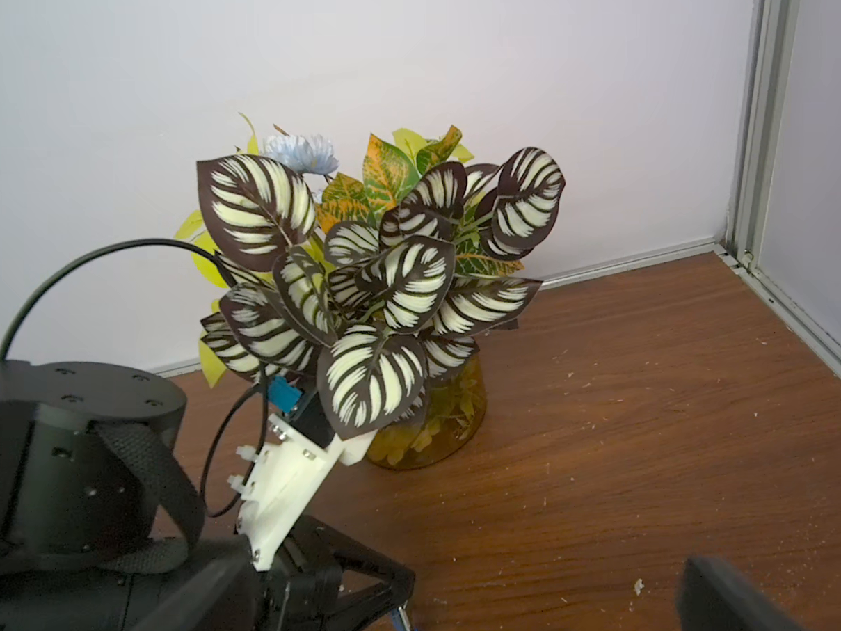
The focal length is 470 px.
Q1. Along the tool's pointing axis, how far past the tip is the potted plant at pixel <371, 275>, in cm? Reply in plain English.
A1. That'd be 17.5cm.

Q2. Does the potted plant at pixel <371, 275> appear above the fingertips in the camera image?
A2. Yes.

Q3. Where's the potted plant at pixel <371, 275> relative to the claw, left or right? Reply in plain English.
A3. For the potted plant at pixel <371, 275>, it's left.

